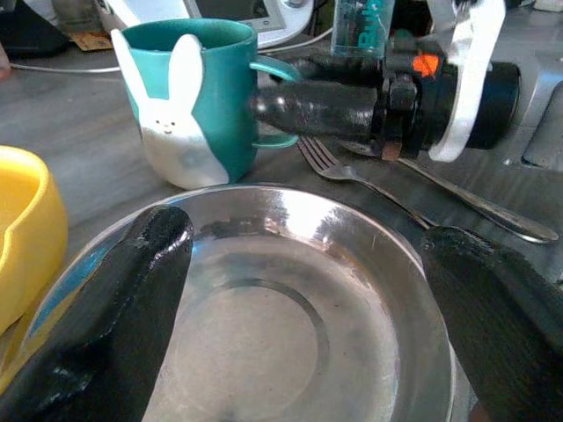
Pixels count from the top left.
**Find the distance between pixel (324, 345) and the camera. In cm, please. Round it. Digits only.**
16

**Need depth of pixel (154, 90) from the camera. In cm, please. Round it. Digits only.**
19

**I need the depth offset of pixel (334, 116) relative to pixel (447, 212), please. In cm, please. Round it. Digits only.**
-5

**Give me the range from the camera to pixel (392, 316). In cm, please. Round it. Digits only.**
17

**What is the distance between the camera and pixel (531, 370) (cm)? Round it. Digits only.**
6

